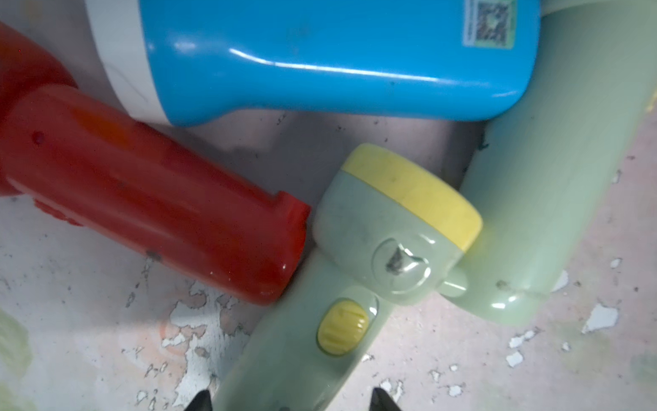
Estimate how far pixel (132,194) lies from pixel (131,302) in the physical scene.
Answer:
2.5 inches
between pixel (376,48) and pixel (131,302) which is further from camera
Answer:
pixel (131,302)
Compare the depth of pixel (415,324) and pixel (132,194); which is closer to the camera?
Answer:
pixel (132,194)
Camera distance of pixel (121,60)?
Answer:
2.4 inches
